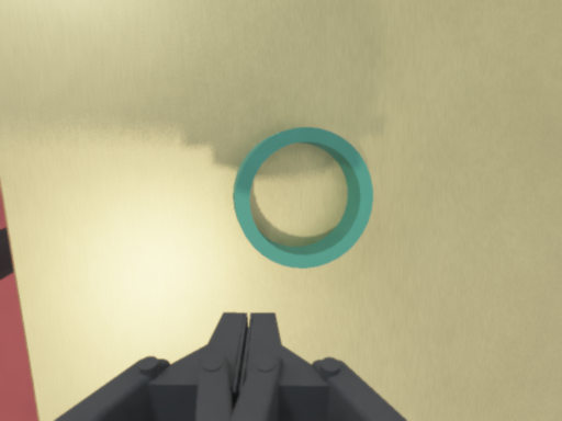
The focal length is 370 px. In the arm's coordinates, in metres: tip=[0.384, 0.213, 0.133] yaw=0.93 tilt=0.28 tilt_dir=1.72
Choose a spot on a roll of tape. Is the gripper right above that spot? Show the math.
Roll of tape: pixel (349, 218)
Spot straight below the gripper: (226, 236)
Error right in the picture ≈ 0.087 m
Error up in the picture ≈ 0.012 m
Picture right, in the arm's axes = (cos(yaw), sin(yaw)) = (cos(0.93), sin(0.93)) = (0.598, 0.802)
Picture up, in the arm's axes = (-sin(yaw), cos(yaw)) = (-0.802, 0.598)
Move = error right × picture right + error up × picture up = 0.087 × (0.598, 0.802) + 0.012 × (-0.802, 0.598) = (0.042, 0.077) m
New position = tip + move = (0.384, 0.213) + (0.042, 0.077) = (0.426, 0.290) m
Length of the move = √(0.042² + 0.077²) = 0.088 m
Lined up (within 0.02 m)? 0.088 ≥ 0.02, so no
